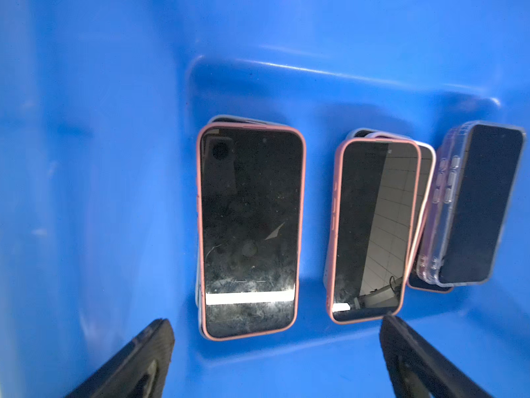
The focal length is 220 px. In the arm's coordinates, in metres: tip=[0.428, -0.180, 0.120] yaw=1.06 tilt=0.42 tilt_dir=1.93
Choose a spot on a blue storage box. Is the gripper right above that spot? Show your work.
Blue storage box: pixel (412, 67)
Where the gripper would land: (241, 260)
Error right in the picture ≈ 0.159 m
Error up in the picture ≈ 0.141 m
Picture right, in the arm's axes = (cos(yaw), sin(yaw)) = (cos(1.06), sin(1.06)) = (0.489, 0.872)
Picture up, in the arm's axes = (-sin(yaw), cos(yaw)) = (-0.872, 0.489)
Move = error right × picture right + error up × picture up = 0.159 × (0.489, 0.872) + 0.141 × (-0.872, 0.489) = (-0.045, 0.208) m
New position = tip + move = (0.428, -0.180) + (-0.045, 0.208) = (0.383, 0.028) m
Distance to move = √((-0.045)² + 0.208²) = 0.213 m
Lined up (within 0.02 m)? 0.213 ≥ 0.02, so no
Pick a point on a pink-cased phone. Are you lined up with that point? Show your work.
Pink-cased phone: pixel (220, 125)
Where the gripper would land: (241, 260)
Error right in the picture ≈ -0.011 m
Error up in the picture ≈ 0.085 m
Picture right, in the arm's axes = (cos(yaw), sin(yaw)) = (cos(1.06), sin(1.06)) = (0.489, 0.872)
Picture up, in the arm's axes = (-sin(yaw), cos(yaw)) = (-0.872, 0.489)
Move = error right × picture right + error up × picture up = -0.011 × (0.489, 0.872) + 0.085 × (-0.872, 0.489) = (-0.079, 0.032) m
New position = tip + move = (0.428, -0.180) + (-0.079, 0.032) = (0.349, -0.148) m
Distance to move = √((-0.079)² + 0.032²) = 0.085 m
Lined up (within 0.02 m)? 0.085 ≥ 0.02, so no
